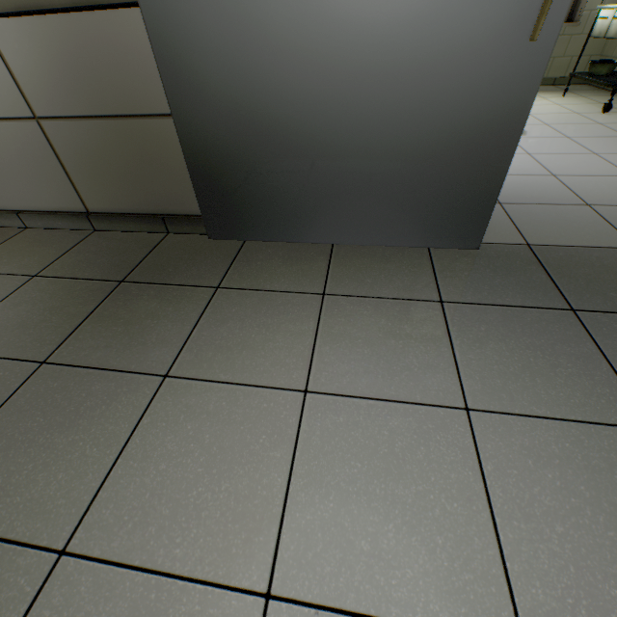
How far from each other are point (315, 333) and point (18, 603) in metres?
1.01

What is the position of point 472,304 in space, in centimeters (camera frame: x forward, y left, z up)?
(129, -69, 2)

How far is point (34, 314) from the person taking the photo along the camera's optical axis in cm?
137

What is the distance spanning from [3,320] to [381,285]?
168cm

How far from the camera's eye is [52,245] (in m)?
1.83

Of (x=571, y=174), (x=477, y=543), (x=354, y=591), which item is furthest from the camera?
(x=571, y=174)

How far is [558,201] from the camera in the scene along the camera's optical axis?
1.93m

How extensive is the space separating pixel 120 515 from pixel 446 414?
931 mm

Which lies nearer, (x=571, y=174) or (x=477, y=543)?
(x=477, y=543)

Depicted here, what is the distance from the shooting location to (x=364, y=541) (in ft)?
2.35

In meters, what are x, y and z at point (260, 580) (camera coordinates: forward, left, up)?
(0.67, 0.10, -0.59)

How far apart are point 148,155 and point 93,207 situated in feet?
1.86

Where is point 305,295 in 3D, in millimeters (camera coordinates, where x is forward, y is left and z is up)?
(1379, 15, 58)

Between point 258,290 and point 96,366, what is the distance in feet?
2.25

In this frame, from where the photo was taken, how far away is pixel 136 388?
1.06 metres

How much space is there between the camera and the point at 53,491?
0.83 m

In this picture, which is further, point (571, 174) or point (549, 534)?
point (571, 174)

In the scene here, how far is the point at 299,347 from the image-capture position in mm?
1157

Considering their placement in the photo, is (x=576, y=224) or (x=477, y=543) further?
(x=576, y=224)

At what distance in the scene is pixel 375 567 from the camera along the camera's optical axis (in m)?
0.68

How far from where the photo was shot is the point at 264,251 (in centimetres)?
167

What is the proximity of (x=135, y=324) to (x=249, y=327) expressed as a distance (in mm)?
488

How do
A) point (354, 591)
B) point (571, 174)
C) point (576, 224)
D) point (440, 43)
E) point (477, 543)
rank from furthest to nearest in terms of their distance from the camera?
point (571, 174) > point (576, 224) > point (440, 43) > point (477, 543) > point (354, 591)
